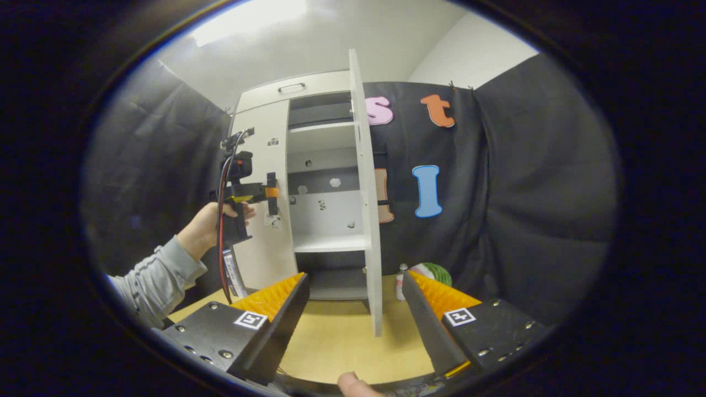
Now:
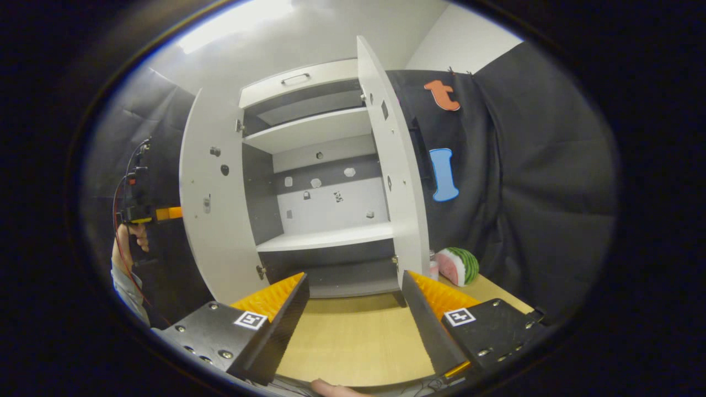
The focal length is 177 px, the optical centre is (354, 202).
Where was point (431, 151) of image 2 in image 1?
[417, 167]
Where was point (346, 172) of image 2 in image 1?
[332, 182]
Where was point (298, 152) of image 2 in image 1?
[289, 158]
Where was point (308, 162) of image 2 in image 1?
[296, 169]
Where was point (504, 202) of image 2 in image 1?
[489, 221]
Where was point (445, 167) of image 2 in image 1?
[431, 184]
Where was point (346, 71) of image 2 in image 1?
[340, 83]
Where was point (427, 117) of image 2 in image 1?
[418, 132]
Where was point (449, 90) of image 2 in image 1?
[445, 106]
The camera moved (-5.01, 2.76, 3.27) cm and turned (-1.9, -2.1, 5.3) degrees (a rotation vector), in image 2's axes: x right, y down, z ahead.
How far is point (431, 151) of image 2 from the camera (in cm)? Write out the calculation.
Same point in image 1: (417, 167)
Lens distortion: too large to triangulate
Depth ~ 82.6 cm
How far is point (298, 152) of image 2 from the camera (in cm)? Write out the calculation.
Same point in image 1: (289, 158)
Lens distortion: too large to triangulate
Depth ~ 79.9 cm
